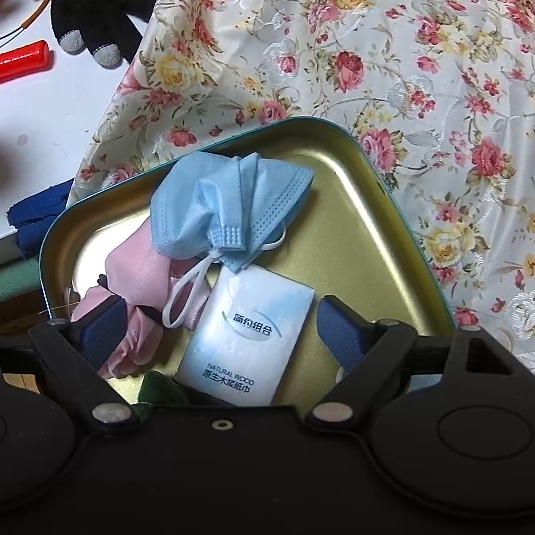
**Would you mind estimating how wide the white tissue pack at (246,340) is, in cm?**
4.9

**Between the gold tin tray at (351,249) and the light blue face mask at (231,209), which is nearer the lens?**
light blue face mask

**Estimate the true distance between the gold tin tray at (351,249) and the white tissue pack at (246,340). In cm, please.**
8.7

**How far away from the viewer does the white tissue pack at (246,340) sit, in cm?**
17.6

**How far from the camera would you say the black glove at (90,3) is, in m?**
0.277

